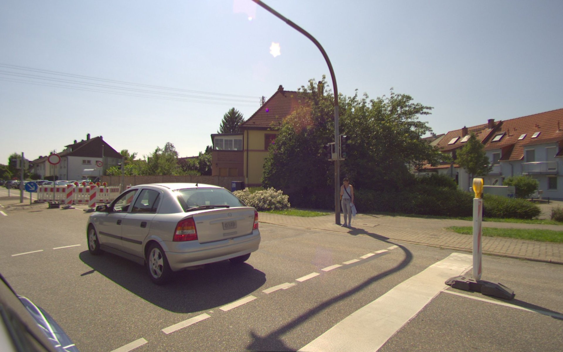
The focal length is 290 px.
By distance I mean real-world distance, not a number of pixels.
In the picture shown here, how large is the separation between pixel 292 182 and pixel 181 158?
34.1 metres

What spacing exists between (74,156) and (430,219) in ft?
211

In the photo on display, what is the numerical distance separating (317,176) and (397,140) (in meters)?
5.09

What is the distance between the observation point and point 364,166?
1673cm

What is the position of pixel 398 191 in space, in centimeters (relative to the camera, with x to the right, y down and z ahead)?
(707, 94, 1713)

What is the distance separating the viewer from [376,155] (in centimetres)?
1671

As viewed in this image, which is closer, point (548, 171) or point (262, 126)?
point (262, 126)

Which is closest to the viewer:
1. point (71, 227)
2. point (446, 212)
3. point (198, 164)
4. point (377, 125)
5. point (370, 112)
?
point (71, 227)

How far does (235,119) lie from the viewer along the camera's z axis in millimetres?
58426

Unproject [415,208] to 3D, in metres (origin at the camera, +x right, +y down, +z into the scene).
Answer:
(6.95, 1.62, 14.66)

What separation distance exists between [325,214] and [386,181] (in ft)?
17.3

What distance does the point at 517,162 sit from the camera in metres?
32.3

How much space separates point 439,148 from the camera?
1870 centimetres

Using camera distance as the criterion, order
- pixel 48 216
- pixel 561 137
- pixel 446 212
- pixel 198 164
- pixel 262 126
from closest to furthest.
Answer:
pixel 48 216
pixel 446 212
pixel 262 126
pixel 561 137
pixel 198 164

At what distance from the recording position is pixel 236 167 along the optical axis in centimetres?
2814

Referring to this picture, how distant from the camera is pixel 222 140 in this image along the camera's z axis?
30882mm

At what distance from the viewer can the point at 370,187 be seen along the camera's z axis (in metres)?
16.8

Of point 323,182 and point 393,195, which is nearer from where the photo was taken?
point 393,195

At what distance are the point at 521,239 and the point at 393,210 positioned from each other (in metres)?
7.88

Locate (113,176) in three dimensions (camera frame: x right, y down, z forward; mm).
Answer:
(-18530, 170, 33146)

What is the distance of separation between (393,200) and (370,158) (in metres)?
2.71

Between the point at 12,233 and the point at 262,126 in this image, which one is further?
the point at 262,126

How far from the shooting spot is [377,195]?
15987mm
